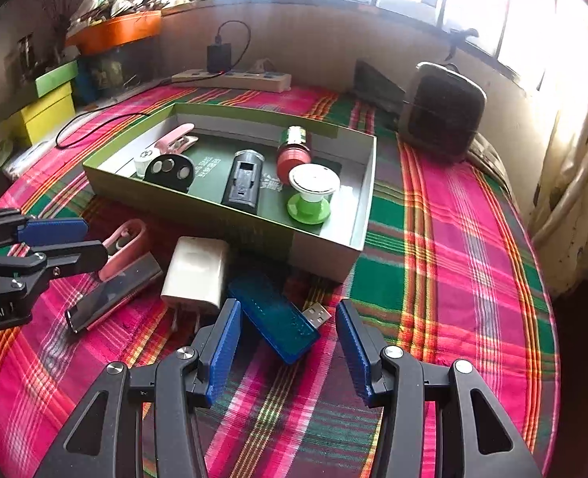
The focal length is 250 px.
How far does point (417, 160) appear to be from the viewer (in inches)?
11.17

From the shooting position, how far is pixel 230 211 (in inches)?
5.23

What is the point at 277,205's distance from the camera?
0.187 metres

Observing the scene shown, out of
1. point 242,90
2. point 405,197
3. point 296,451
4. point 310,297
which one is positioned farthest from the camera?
point 242,90

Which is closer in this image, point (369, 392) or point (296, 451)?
point (369, 392)

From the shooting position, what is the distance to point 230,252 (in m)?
0.143

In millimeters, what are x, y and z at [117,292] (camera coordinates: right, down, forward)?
(-104, 32, 116)

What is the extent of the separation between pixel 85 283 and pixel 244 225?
0.404ft

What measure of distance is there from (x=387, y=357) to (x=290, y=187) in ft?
0.520

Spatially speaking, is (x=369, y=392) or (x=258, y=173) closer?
(x=369, y=392)

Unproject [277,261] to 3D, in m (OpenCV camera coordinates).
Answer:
(-0.010, 0.014, 0.154)

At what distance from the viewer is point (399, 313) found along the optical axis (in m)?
0.140

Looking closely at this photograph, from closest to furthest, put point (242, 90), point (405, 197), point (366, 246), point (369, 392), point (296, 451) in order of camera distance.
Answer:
point (369, 392)
point (296, 451)
point (366, 246)
point (405, 197)
point (242, 90)

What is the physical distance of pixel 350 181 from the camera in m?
0.217

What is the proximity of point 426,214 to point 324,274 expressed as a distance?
13.1 centimetres

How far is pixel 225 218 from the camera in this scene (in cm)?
13.9

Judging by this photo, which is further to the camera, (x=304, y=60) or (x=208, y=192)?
(x=304, y=60)

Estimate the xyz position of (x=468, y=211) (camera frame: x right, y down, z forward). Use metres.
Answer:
(0.202, -0.033, 0.230)

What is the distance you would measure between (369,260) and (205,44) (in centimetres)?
62.0

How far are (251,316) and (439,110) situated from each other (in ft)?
1.098

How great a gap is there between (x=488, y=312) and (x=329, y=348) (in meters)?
0.139

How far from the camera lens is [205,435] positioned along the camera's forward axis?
84mm

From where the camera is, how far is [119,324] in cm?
11.2
